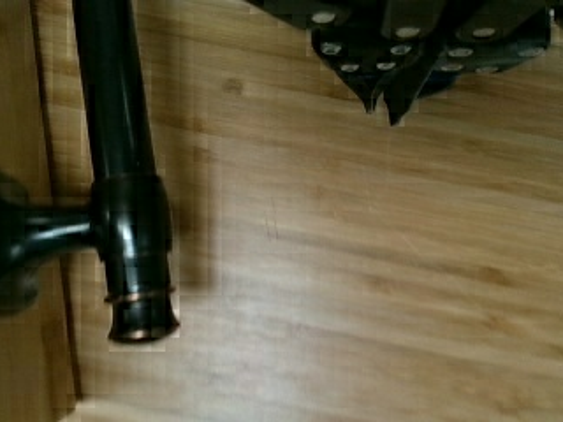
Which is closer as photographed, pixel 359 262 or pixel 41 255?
pixel 41 255

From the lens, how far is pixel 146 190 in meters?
0.19

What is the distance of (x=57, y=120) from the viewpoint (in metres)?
0.27

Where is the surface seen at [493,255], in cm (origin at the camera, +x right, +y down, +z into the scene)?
(10.1, 2.1, 26.0)

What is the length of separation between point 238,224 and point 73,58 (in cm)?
11.6

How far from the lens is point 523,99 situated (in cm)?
26.5

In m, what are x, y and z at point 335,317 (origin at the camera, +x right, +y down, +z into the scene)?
(0.025, 0.050, 0.258)

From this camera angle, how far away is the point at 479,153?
0.866 ft

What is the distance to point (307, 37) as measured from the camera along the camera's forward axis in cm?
26.9

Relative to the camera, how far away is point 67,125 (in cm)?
26.6

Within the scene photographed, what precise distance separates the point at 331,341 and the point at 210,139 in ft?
0.37

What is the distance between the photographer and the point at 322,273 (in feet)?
0.85

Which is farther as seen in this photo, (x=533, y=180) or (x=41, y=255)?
(x=533, y=180)

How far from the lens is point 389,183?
0.26m

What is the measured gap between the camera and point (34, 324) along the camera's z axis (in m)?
0.22

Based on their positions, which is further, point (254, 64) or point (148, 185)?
point (254, 64)

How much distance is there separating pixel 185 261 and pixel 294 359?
70 millimetres

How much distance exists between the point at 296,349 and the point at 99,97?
0.14 meters

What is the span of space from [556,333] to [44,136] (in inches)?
10.33

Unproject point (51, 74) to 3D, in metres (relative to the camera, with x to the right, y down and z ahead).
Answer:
(-0.114, -0.068, 0.268)

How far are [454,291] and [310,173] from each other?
0.09 metres
